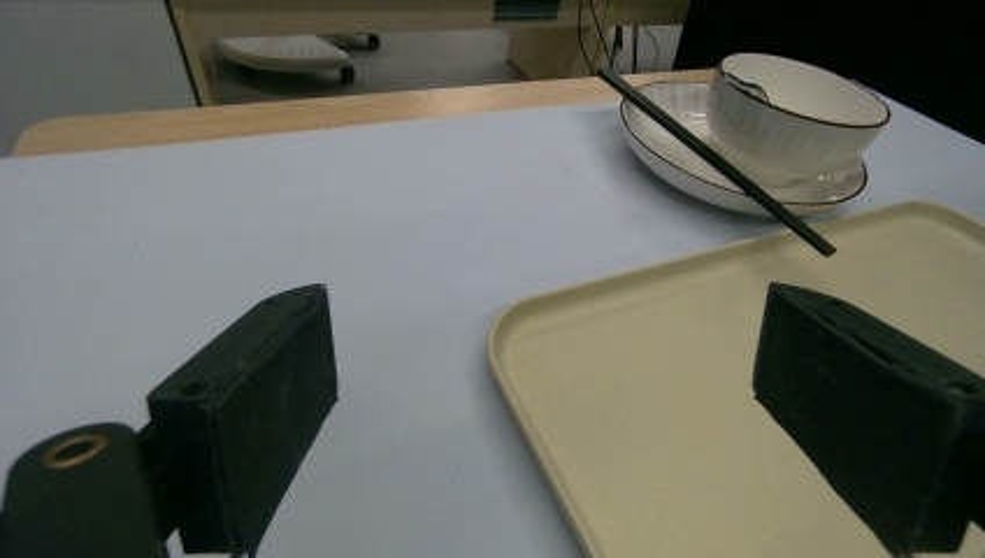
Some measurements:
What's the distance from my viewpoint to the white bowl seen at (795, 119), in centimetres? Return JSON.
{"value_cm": 30.9}
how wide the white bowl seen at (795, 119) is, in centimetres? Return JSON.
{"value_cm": 10.2}
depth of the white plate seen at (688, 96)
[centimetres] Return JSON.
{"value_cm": 43.7}
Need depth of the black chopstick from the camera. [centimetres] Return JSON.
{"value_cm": 32.7}
